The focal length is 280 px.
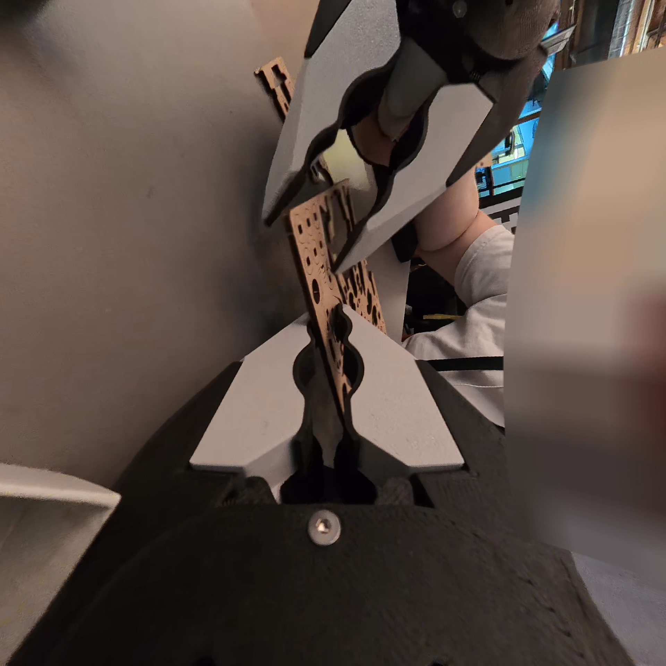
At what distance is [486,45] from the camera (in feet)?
0.385

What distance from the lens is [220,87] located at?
0.417ft

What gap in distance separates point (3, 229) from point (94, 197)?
0.077ft

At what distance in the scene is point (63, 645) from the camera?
0.127 ft

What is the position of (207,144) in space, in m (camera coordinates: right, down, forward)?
(-0.053, -0.080, 0.118)

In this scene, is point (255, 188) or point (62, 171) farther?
point (255, 188)

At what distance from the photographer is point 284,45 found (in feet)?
0.579

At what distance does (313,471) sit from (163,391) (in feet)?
0.317

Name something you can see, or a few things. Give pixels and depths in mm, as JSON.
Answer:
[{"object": "wooden sheet", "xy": [306, 252], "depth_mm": 109}]

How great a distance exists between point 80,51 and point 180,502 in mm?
126

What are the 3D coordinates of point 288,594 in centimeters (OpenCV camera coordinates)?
(-0.7, 4.0, 4.3)

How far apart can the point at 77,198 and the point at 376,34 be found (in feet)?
0.414

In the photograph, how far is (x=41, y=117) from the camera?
7.3 cm

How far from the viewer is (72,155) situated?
0.078 m

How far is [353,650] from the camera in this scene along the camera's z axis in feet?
0.124

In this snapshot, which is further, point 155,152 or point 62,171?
point 155,152

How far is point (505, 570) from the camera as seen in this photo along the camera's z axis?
1.77 inches
